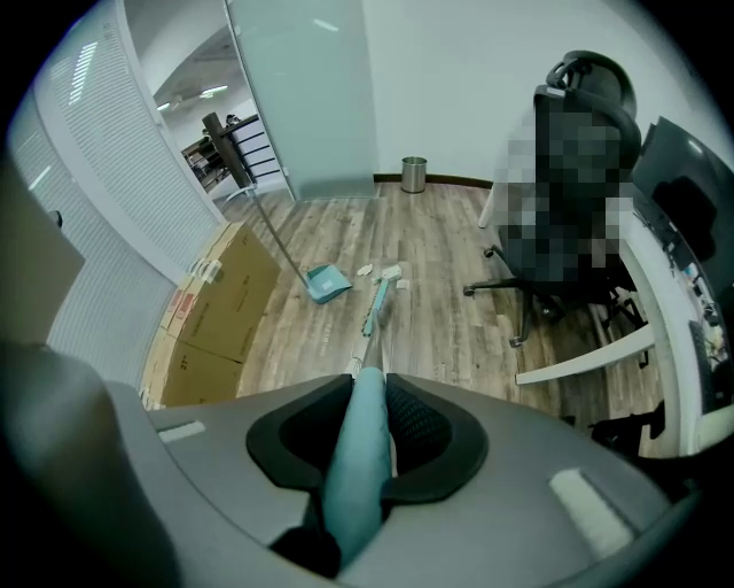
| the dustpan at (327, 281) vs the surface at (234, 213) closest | The dustpan at (327, 281) |
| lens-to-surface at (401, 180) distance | 156 cm |
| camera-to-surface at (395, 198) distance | 152 cm |
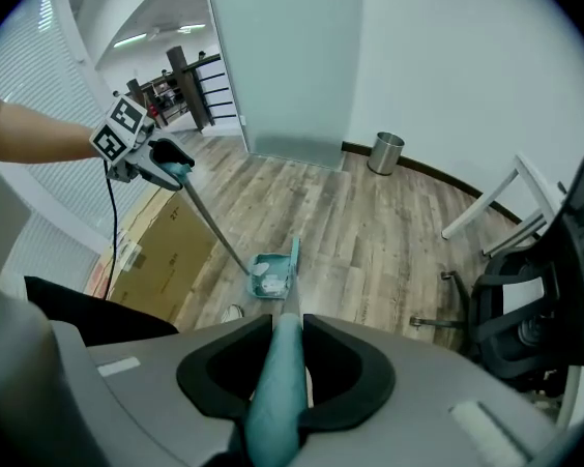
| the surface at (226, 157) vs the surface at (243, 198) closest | The surface at (243, 198) |
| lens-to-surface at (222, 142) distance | 169 cm |
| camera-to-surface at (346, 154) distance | 138 cm |
